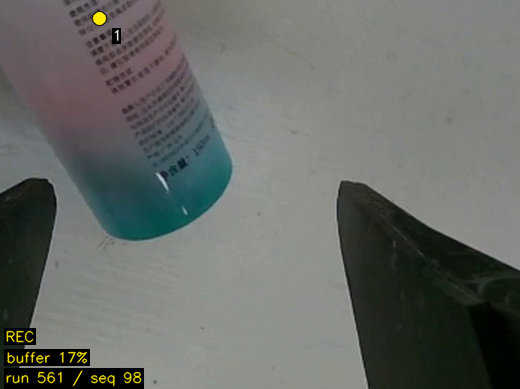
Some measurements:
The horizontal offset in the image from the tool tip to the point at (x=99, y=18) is 2.1 cm to the left.
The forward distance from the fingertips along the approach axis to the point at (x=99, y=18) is 2.2 cm.
